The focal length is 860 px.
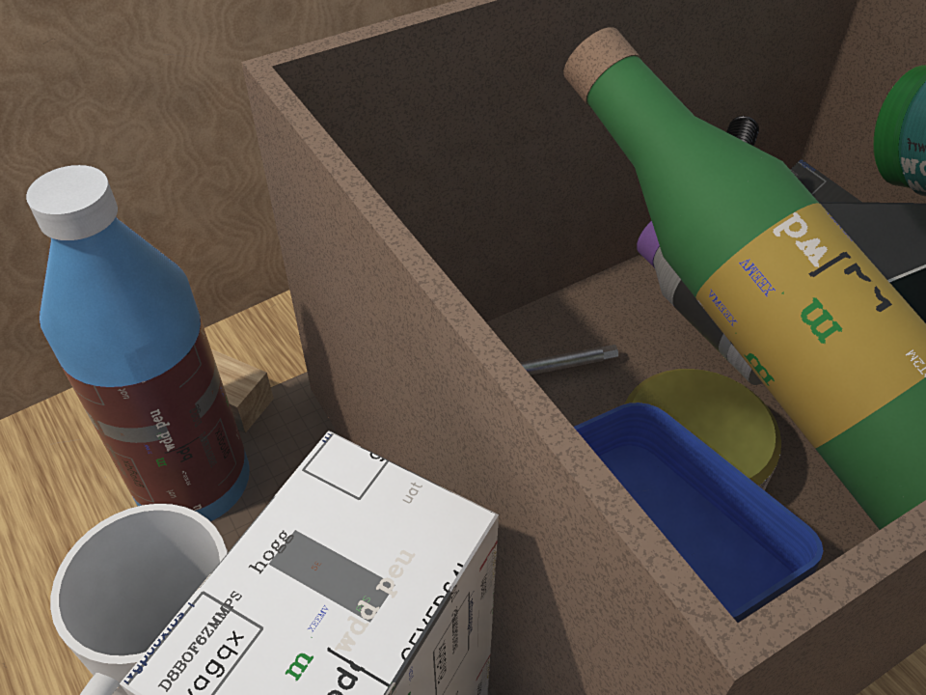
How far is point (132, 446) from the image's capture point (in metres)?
0.406

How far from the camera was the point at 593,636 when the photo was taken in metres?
0.259

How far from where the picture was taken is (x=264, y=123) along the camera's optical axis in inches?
14.45

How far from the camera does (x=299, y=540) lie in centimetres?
25.2

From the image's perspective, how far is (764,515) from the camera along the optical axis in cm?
39.0

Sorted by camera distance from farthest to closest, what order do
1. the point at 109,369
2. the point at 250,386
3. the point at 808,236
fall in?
the point at 250,386 > the point at 109,369 > the point at 808,236

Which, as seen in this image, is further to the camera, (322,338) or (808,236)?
(322,338)

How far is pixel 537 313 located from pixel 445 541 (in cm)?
32.7

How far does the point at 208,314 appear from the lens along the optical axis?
1020 millimetres

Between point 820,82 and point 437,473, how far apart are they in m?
0.412

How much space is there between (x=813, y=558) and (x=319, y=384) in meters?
0.274

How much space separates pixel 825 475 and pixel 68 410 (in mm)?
442

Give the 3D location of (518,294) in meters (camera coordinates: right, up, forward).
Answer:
(0.036, 0.034, 0.558)

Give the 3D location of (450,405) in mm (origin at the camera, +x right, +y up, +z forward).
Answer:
(-4, -20, 294)

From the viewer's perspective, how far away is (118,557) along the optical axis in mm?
366

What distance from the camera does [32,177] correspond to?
789 millimetres

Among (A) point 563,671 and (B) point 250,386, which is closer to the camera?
(A) point 563,671
